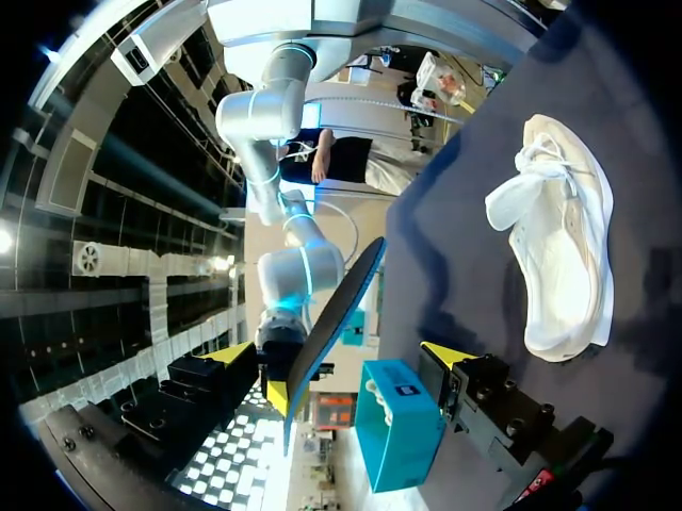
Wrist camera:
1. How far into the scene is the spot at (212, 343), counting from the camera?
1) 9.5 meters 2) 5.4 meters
2
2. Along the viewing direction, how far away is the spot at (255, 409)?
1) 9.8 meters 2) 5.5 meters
2
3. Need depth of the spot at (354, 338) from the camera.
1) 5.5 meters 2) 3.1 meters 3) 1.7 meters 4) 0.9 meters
3
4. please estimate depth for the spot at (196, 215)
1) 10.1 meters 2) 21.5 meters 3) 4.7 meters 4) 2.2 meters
3
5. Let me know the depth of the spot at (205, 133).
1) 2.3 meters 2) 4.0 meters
2
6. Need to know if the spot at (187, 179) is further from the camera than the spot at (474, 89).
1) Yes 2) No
1
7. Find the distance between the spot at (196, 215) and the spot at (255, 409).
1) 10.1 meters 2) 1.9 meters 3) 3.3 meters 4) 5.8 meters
4
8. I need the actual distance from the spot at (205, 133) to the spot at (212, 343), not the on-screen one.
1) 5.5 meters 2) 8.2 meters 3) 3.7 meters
1
